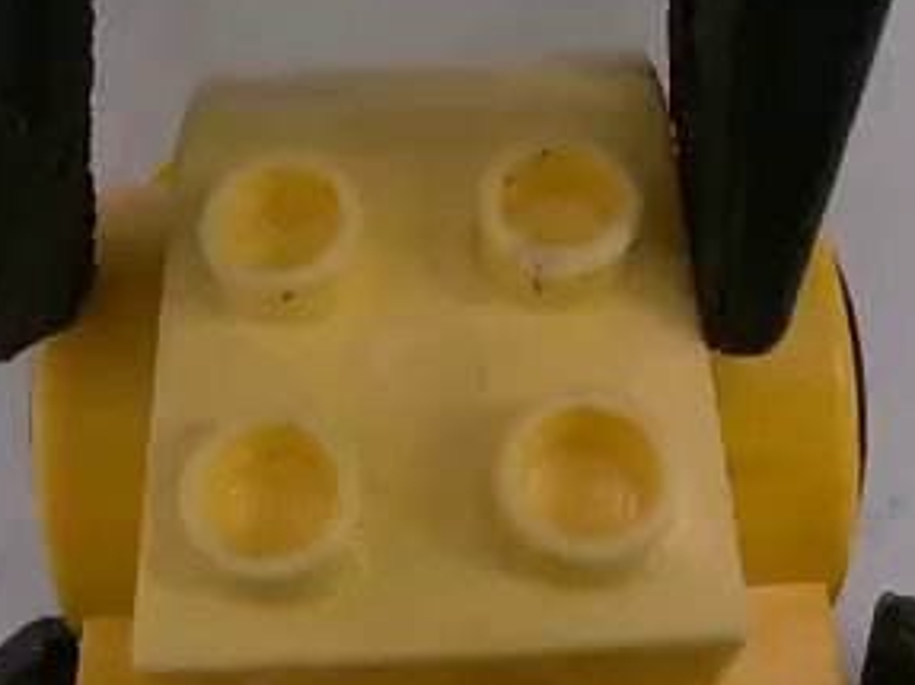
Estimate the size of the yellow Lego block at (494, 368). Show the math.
Physical size: about 3.3 cm
Endpoints: (156, 366), (708, 370)
Size in pixels = sqrt((708 - 156)^2 + (370 - 366)^2) = 552 px
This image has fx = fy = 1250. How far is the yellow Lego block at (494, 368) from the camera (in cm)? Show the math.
Distance from the camera = focal length * physical size / size in pixels = 1250 * 3.3 / 552 = 7.5 cm
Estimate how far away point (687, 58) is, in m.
0.07
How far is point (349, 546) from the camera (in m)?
0.07
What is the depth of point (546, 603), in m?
0.07
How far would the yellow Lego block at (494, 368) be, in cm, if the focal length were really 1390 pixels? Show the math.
Distance from the camera = focal length * physical size / size in pixels = 1390 * 3.3 / 552 = 8.3 cm
